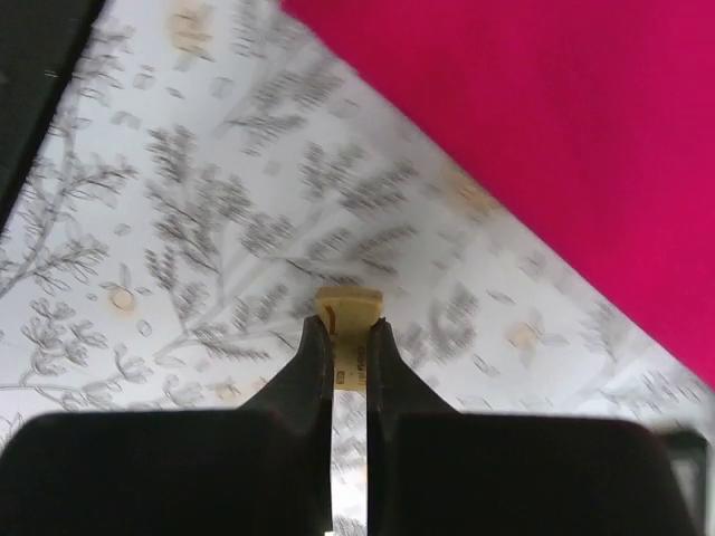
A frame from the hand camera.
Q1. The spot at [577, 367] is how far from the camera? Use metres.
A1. ~0.166m.

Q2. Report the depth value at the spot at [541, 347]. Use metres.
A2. ~0.163m.

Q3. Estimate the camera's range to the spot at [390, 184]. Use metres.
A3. ~0.140m.

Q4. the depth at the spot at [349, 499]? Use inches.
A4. ~8.0in.

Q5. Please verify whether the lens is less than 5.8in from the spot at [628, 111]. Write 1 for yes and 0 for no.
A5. 1

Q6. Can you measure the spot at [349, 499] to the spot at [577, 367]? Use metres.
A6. ~0.118m.

